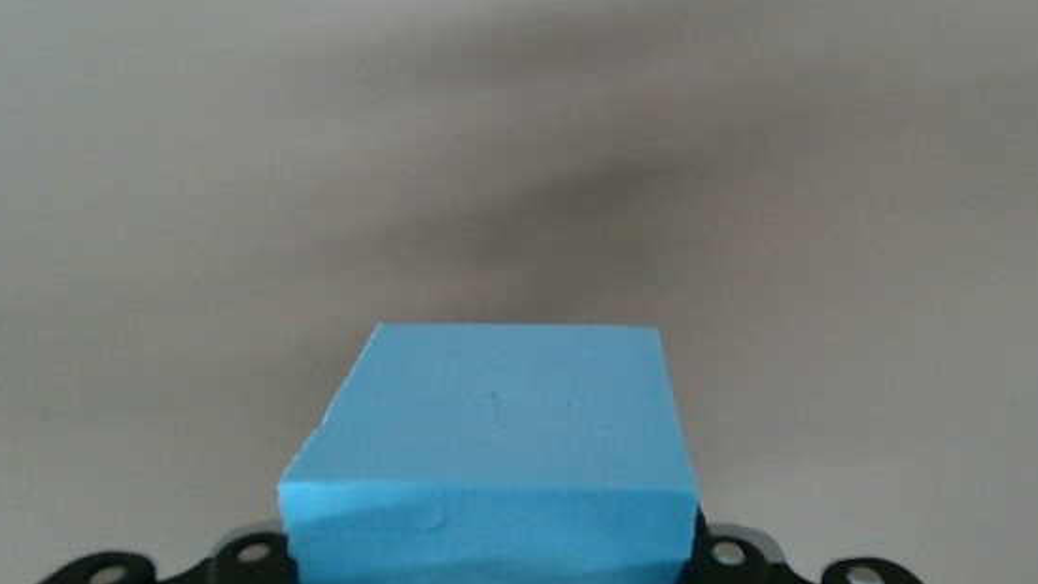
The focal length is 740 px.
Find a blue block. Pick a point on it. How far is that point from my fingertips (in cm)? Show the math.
Where the fingertips would meet: pixel (512, 479), depth ≈ 16.4 cm
Blue block: pixel (490, 486), depth ≈ 10.7 cm
Forward = object depth - fingertip depth = 10.7 - 16.4 = -5.7 cm
Right of the fingertips ≈ 0.0 cm
Down from the fingertips ≈ -2.1 cm
Distance = sqrt(forward^2 + right^2 + down^2) = sqrt((-5.7)^2 + 0.0^2 + (-2.1)^2) = 6.1 cm
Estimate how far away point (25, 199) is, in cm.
34.1
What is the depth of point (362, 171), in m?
0.338
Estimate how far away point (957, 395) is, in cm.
39.0
